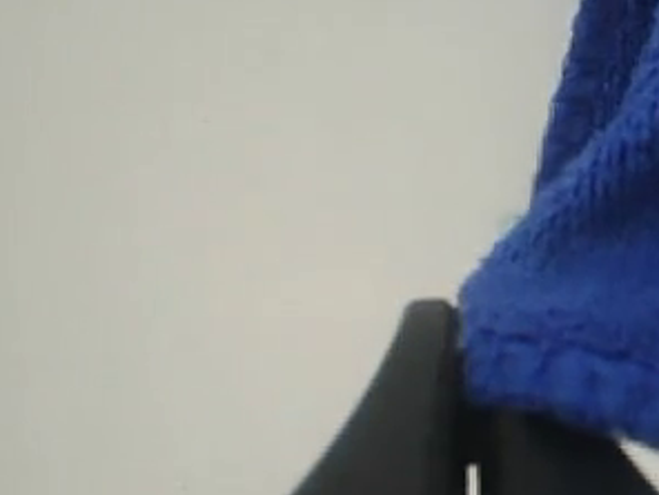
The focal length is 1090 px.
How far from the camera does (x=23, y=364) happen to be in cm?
28.9

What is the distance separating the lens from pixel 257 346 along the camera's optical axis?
21.8cm

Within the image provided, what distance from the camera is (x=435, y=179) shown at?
17.6cm

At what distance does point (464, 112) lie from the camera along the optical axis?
0.169 m

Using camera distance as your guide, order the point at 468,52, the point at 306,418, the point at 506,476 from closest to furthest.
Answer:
the point at 506,476, the point at 468,52, the point at 306,418

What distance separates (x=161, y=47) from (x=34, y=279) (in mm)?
80

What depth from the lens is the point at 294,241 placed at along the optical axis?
0.672 ft

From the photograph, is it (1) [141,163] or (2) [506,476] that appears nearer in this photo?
(2) [506,476]

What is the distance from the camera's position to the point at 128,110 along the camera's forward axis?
23.6 centimetres

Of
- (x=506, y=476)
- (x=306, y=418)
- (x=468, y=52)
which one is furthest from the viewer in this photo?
(x=306, y=418)

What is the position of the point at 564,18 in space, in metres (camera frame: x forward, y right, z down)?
(0.151, 0.033, -0.032)

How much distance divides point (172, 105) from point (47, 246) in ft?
0.208

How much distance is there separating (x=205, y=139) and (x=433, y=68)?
62mm

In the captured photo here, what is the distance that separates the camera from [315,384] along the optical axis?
0.683 feet

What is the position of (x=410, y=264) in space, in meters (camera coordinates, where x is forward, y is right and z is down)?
(0.184, 0.013, 0.003)

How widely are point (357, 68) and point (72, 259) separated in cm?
10.6

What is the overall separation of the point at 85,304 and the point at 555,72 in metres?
0.144

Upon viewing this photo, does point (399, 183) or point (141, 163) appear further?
point (141, 163)

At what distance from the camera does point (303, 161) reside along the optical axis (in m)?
0.199

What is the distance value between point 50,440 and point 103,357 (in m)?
0.036

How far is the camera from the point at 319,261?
201 millimetres

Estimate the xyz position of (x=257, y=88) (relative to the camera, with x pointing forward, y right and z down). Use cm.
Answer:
(20.4, -1.4, -2.9)
